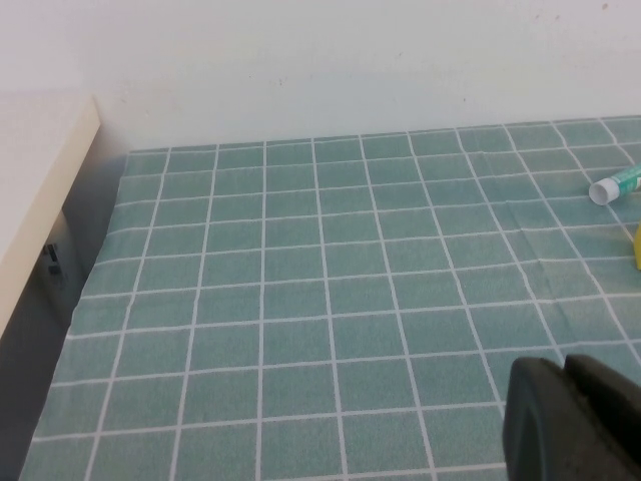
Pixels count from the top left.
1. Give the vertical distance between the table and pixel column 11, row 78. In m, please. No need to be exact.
0.08
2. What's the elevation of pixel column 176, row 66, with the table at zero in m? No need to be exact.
0.08
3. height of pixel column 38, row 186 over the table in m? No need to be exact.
0.06
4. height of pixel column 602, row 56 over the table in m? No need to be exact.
0.06
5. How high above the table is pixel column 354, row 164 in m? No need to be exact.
0.00
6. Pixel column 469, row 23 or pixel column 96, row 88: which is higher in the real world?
pixel column 469, row 23
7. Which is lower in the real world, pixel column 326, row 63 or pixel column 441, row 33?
pixel column 326, row 63
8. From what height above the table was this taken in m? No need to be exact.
0.31
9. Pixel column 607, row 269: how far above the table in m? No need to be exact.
0.00
